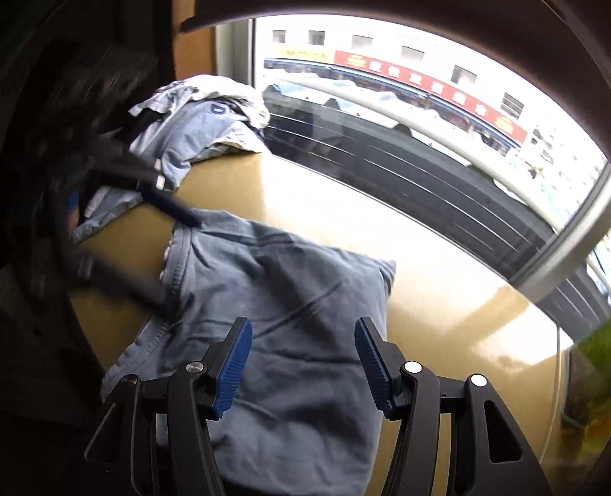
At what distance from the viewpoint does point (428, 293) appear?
0.23 meters

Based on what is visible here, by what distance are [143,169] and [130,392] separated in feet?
0.54

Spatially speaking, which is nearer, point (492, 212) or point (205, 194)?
point (205, 194)

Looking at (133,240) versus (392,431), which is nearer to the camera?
(392,431)

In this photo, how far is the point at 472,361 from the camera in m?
0.18

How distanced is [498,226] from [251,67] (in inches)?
28.41

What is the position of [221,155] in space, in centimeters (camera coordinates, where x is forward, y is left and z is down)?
(35.9, 13.9, -18.1)

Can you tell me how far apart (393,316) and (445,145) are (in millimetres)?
420

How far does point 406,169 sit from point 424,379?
57.3cm

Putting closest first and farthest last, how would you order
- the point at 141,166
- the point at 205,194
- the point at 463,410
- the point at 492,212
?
1. the point at 463,410
2. the point at 141,166
3. the point at 205,194
4. the point at 492,212

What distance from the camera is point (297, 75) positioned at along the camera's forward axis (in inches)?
19.31

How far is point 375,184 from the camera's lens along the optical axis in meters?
0.60

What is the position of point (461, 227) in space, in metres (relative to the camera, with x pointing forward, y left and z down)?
(0.517, -0.420, -0.088)

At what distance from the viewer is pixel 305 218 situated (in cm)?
28.2

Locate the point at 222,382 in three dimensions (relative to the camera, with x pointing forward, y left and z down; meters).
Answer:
(0.069, 0.027, 0.042)

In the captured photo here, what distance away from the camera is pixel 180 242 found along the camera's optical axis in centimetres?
17.4

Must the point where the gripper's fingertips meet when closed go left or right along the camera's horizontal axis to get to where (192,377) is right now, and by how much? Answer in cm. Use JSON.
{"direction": "left", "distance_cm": 3.8}

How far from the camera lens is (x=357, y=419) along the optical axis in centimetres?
12.9

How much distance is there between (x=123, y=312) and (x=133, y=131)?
0.924 feet

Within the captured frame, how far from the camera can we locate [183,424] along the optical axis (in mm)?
47

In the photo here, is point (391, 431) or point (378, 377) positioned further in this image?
point (391, 431)

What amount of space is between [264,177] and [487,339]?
0.37 meters

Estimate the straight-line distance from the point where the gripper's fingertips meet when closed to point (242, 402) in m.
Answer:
0.08

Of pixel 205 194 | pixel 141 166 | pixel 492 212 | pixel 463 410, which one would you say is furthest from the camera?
pixel 492 212

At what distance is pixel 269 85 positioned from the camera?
554 millimetres

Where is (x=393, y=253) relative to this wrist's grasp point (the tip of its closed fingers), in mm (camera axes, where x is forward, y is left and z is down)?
(131, -105, -45)

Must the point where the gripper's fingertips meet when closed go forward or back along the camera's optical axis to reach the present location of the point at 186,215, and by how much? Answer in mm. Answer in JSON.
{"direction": "forward", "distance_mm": 32}
